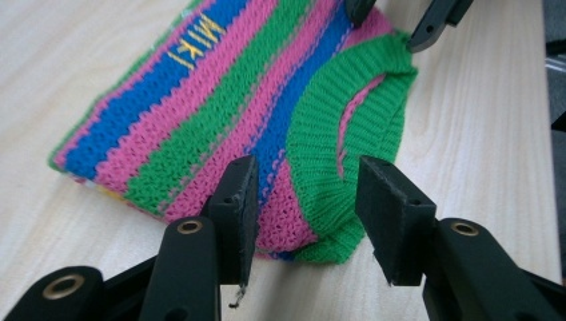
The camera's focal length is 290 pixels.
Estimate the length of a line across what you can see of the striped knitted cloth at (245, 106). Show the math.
Actual span ~ 12.0 cm
Edges: (131, 68), (393, 157)
Span in pixels = sqrt((393 - 131)**2 + (157 - 68)**2) = 277 px
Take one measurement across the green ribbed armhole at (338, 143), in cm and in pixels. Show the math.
Actual span ~ 5.1 cm
Edges: (288, 131), (393, 157)
Span in pixels = sqrt((393 - 288)**2 + (157 - 131)**2) = 108 px
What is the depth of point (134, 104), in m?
0.107
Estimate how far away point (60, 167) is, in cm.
11.2
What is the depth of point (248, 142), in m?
0.117
